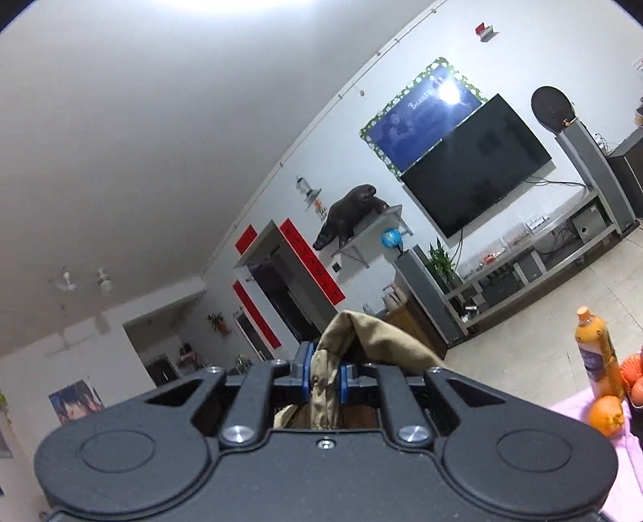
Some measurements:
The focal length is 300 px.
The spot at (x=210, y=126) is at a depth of 2.3 meters.
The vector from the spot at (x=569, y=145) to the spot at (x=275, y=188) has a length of 3.1 meters.
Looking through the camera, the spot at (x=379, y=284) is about 3.0 meters away.
